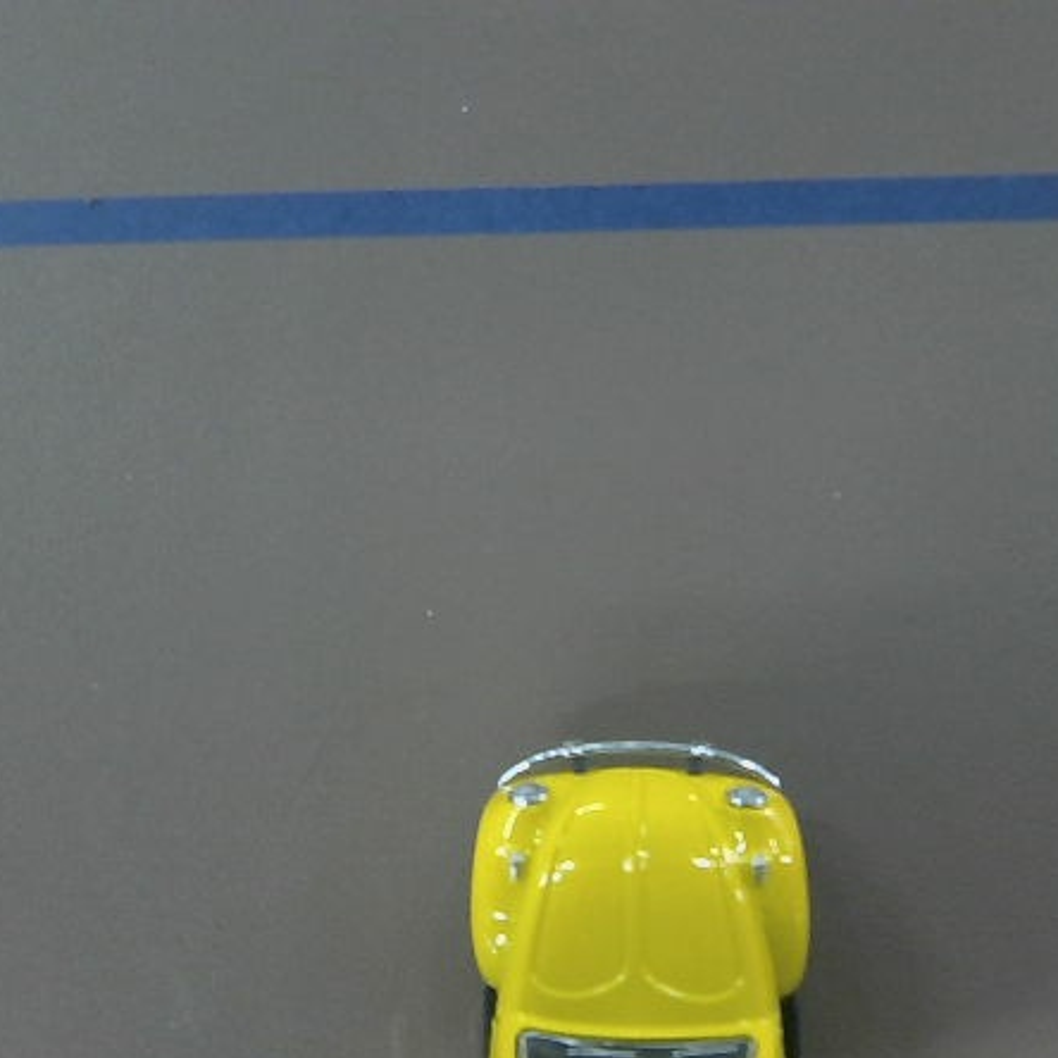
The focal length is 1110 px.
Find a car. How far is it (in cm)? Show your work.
Pixel: (637, 870)
Edge pixels: (473, 942), (808, 942)
Size in the image = 808 - 473 = 335 px
Real size: about 4.4 cm
Distance from the camera = focal length * real size / size in the image = 1110 * 4.4 / 335 = 14.6 cm
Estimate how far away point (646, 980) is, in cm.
13.2
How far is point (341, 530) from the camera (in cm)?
20.0
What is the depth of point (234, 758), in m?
0.189
